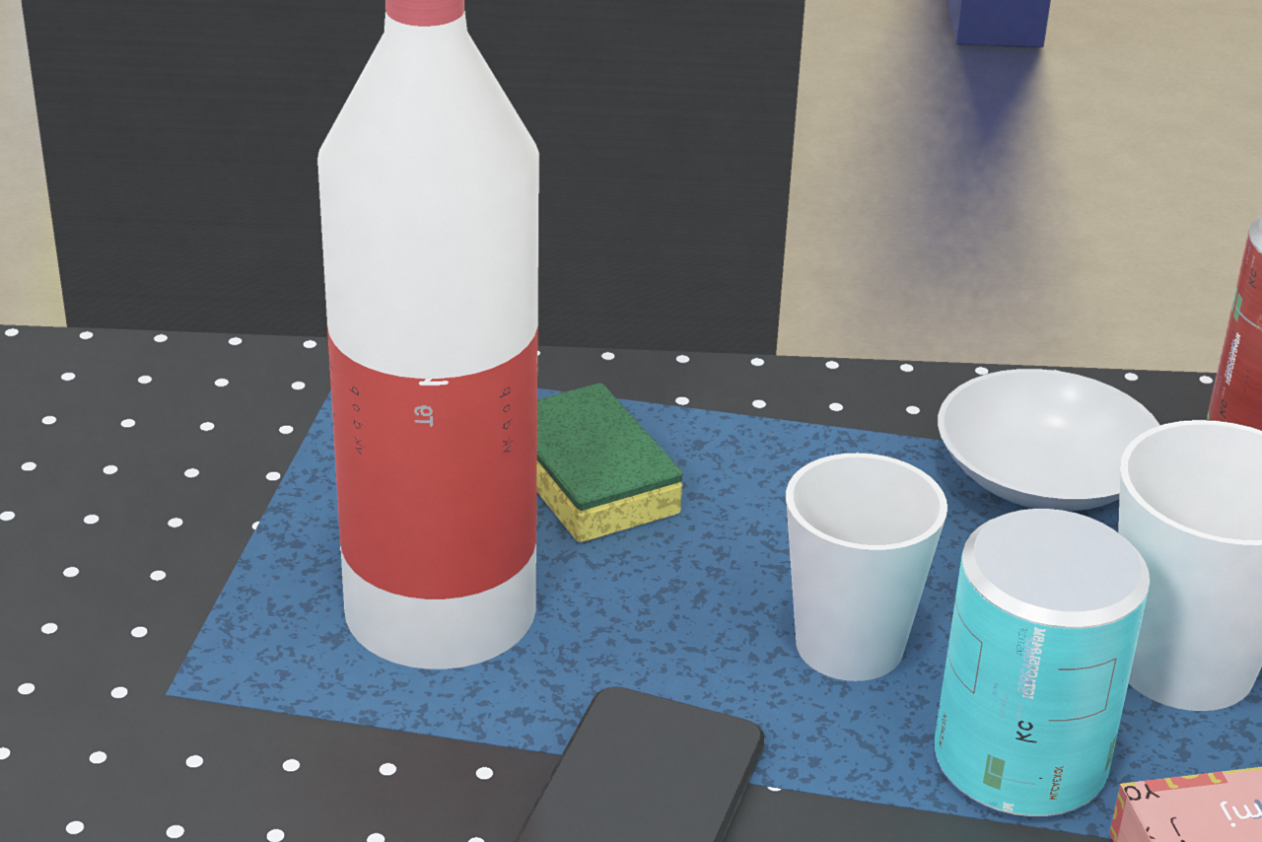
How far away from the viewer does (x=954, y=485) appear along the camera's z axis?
1082 millimetres

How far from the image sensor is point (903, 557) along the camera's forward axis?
90.9 cm

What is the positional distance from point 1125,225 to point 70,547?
2127mm

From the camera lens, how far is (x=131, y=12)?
84.22 inches

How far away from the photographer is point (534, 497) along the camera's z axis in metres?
0.948

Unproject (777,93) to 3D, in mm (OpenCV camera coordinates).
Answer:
(148, -331, 2171)

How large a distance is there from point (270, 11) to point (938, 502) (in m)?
1.370

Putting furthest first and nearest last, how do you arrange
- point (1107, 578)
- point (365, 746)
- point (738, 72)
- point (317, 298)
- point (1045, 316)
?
point (1045, 316) → point (317, 298) → point (738, 72) → point (365, 746) → point (1107, 578)

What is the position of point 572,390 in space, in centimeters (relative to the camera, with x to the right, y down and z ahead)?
(-3.0, -1.5, 109.5)

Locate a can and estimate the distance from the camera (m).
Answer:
[1039,661], 0.840 m

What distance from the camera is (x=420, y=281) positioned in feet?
2.762

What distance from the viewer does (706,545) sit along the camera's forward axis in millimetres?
1035

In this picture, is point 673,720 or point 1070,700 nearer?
point 1070,700

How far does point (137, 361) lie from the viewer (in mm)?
1153

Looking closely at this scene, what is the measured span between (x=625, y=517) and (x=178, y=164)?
1.324m

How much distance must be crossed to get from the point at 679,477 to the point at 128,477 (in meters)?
0.274

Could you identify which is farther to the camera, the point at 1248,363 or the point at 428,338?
the point at 1248,363

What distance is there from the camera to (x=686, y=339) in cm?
234.1
